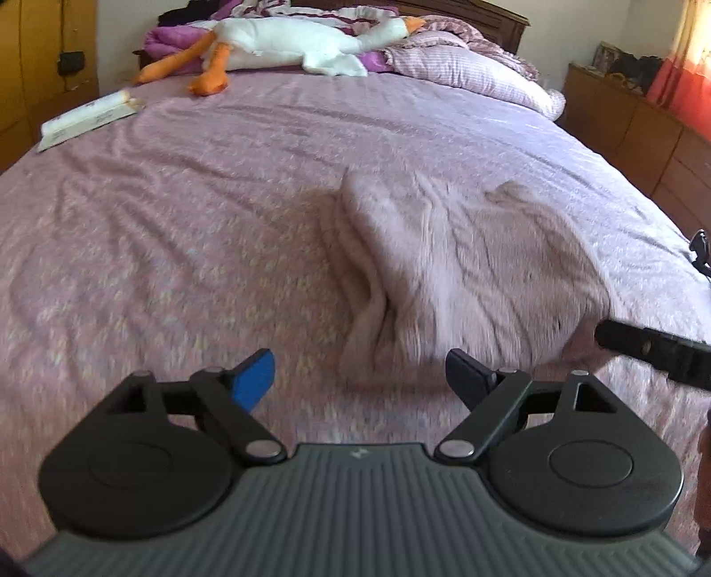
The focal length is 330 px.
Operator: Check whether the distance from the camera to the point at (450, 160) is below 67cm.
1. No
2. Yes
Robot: 2. Yes
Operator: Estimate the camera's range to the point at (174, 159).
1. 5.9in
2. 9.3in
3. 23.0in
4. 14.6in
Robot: 4. 14.6in
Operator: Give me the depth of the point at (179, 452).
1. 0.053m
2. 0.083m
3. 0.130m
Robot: 1. 0.053m
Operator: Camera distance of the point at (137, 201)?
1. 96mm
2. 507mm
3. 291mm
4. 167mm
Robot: 3. 291mm
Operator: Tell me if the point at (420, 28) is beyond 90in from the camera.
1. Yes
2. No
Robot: 2. No
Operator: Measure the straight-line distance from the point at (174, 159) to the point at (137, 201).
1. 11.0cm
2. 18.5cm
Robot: 1. 11.0cm
